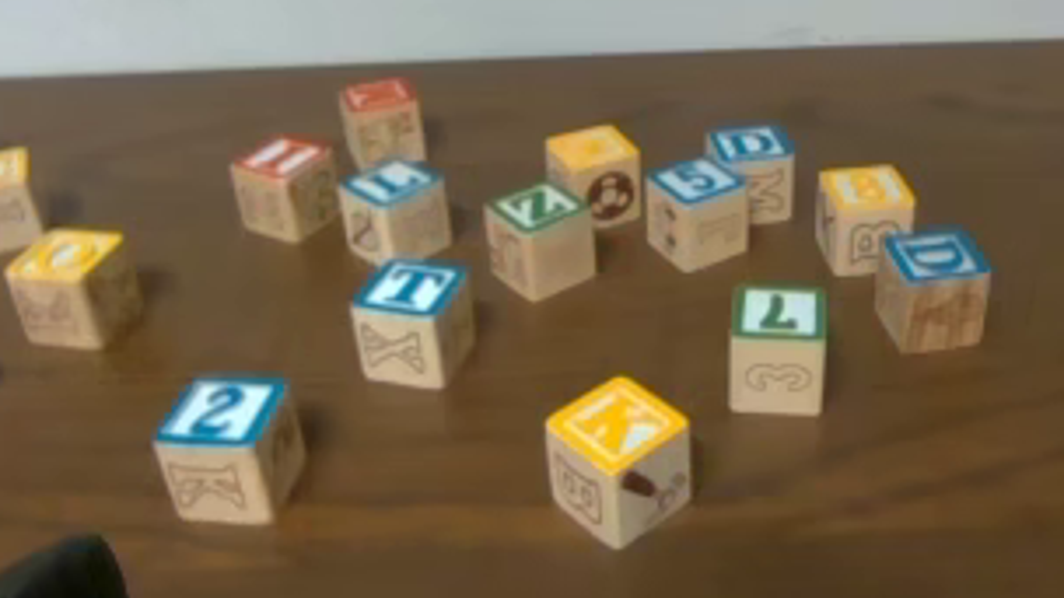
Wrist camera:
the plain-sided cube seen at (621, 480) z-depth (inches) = 12
